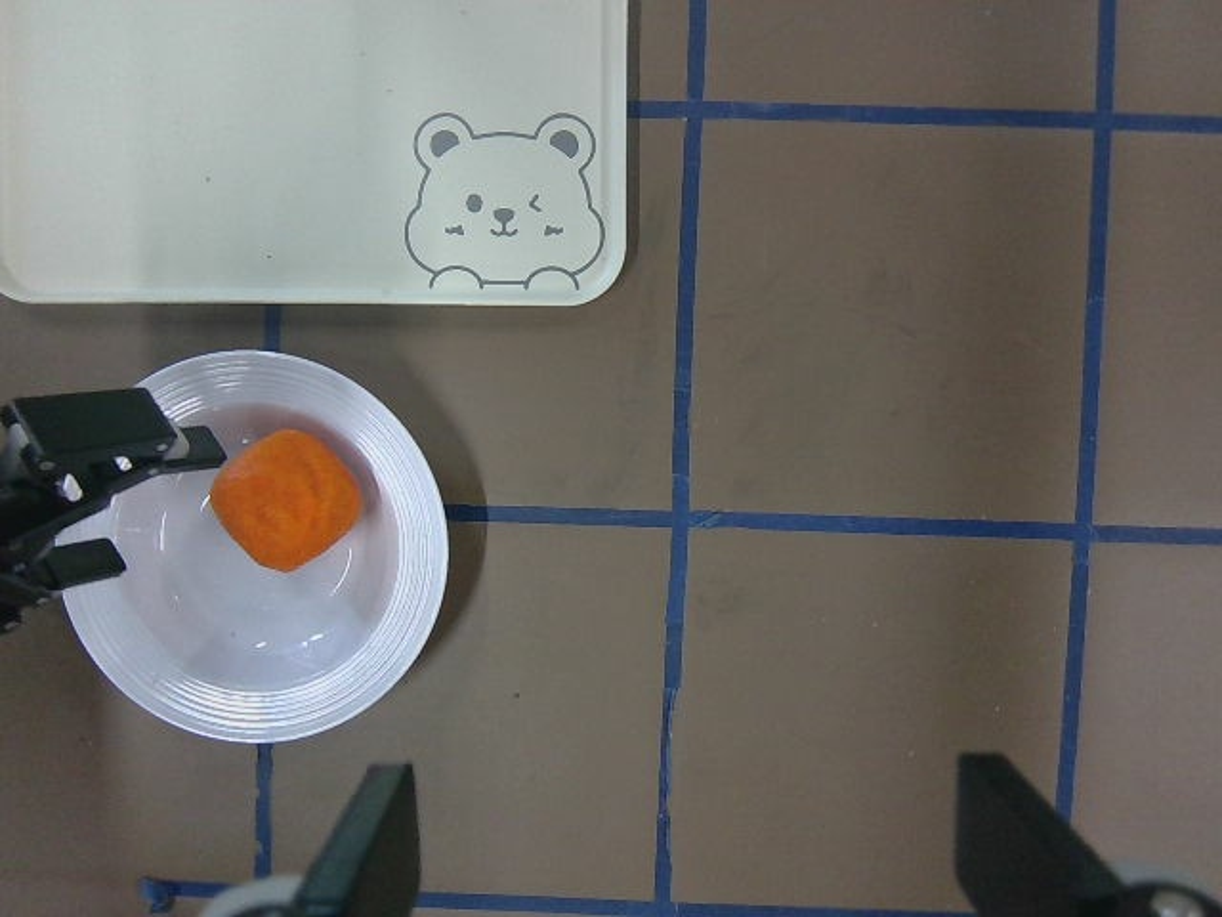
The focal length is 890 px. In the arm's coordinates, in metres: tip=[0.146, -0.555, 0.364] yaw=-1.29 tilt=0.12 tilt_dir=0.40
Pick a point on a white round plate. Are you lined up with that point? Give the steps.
White round plate: pixel (231, 648)
Spot straight below the gripper: (647, 563)
Error right in the image ≈ -0.245 m
Error up in the image ≈ -0.044 m
Image right, in the arm's axes = (cos(yaw), sin(yaw)) = (cos(-1.29), sin(-1.29)) = (0.277, -0.961)
Image up, in the arm's axes = (-sin(yaw), cos(yaw)) = (0.961, 0.277)
Move = error right × image right + error up × image up = -0.245 × (0.277, -0.961) + (-0.044) × (0.961, 0.277) = (-0.110, 0.223) m
Target = tip + move = (0.146, -0.555) + (-0.110, 0.223) = (0.036, -0.332) m
Distance to move = √((-0.110)² + 0.223²) = 0.249 m
Lined up (within 0.02 m)? 0.249 ≥ 0.02, so no
